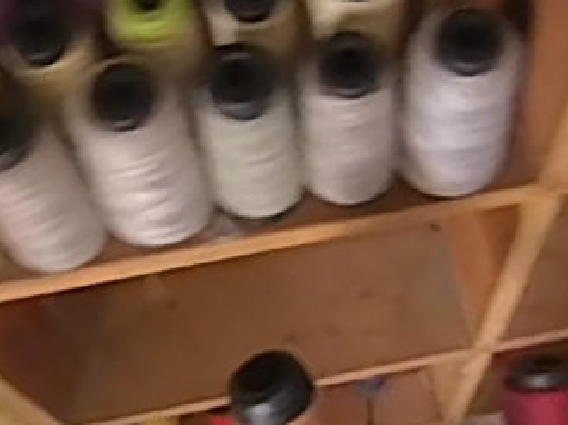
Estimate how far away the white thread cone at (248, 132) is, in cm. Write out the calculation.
Endpoints: (231, 46), (260, 220)
True size ≈ 7.9 cm
Size in the image = √((260 - 231)² + (220 - 46)²) = 176 px
Focal length ≈ 1020 px
Distance from the camera = focal length · true size / size in the image = 1020 · 7.9 / 176 = 45.8 cm
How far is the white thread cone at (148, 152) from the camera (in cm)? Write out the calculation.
Endpoints: (103, 62), (174, 244)
True size ≈ 8.9 cm
Size in the image = √((174 - 103)² + (244 - 62)²) = 195 px
Distance from the camera = focal length · true size / size in the image = 1020 · 8.9 / 195 = 46.6 cm
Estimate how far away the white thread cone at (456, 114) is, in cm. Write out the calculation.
Endpoints: (476, 6), (439, 197)
True size ≈ 8.8 cm
Size in the image = √((476 - 439)² + (197 - 6)²) = 195 px
Distance from the camera = focal length · true size / size in the image = 1020 · 8.8 / 195 = 46.0 cm
